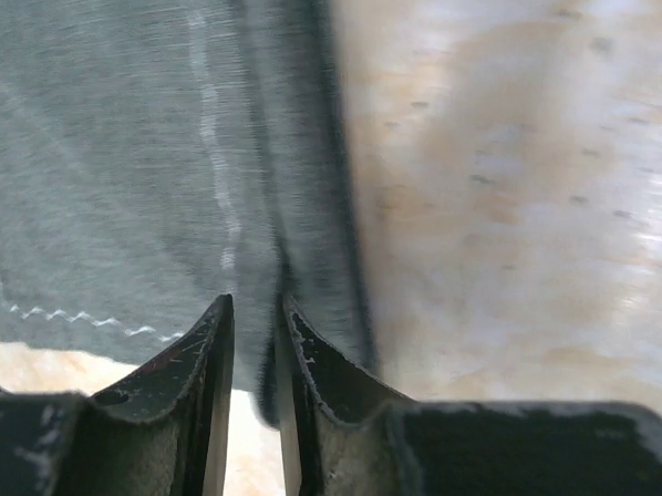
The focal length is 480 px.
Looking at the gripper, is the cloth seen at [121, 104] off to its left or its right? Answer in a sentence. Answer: I'd say left.
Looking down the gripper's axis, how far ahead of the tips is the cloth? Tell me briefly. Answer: Roughly 0.075 m ahead of the tips.
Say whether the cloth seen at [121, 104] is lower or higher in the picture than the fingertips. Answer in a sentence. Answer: The cloth seen at [121, 104] is higher in the picture.
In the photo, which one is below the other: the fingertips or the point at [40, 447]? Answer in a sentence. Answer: The point at [40, 447] appears below the fingertips in the photo.
